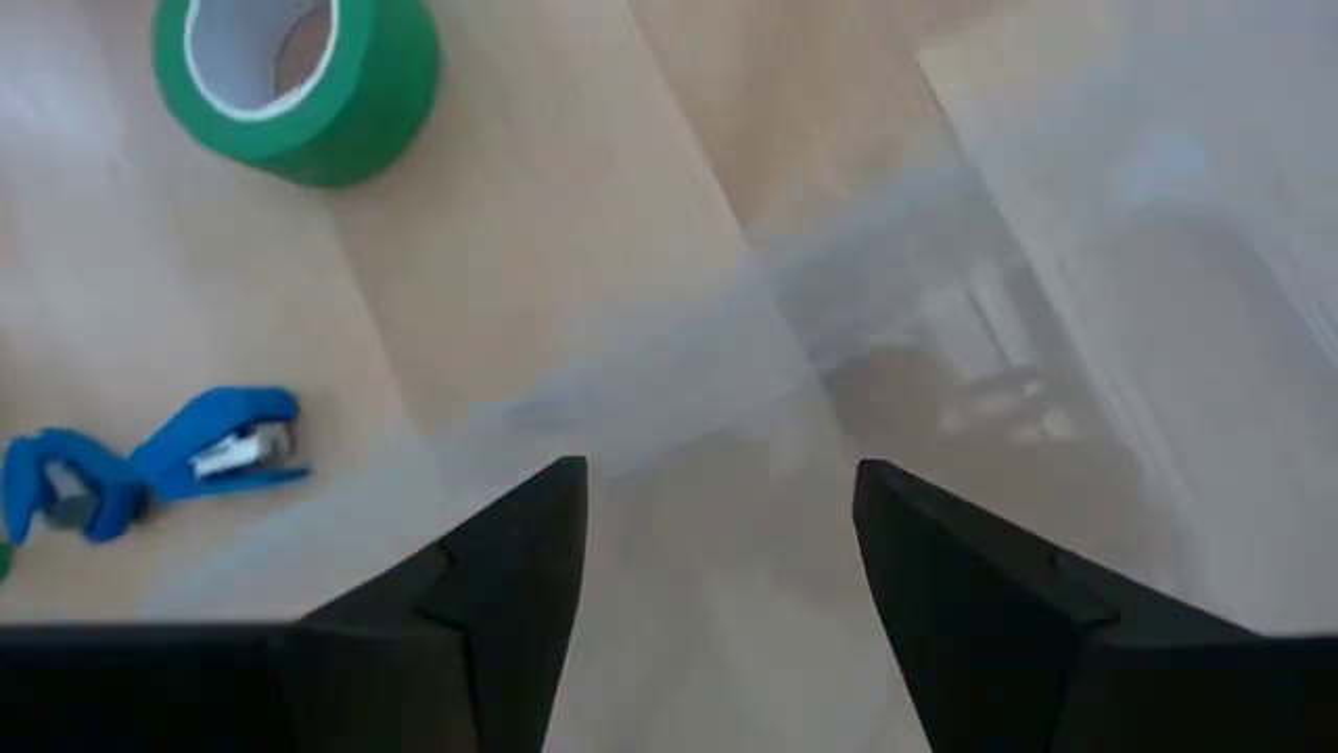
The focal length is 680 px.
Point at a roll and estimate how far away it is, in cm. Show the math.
Location: (323, 134)
Edges: (162, 93), (433, 93)
Size in the image = 433 - 162 = 271 px
True size ~ 6.1 cm
Depth = focal length * true size / size in the image = 680 * 6.1 / 271 = 15.3 cm
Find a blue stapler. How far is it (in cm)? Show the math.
Location: (216, 452)
Edges: (133, 454), (288, 430)
Size in the image = sqrt((288 - 133)**2 + (454 - 430)**2) = 157 px
True size ~ 3.8 cm
Depth = focal length * true size / size in the image = 680 * 3.8 / 157 = 16.5 cm
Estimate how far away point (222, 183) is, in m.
0.182
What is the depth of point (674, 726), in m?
0.152
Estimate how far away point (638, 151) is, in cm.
15.6
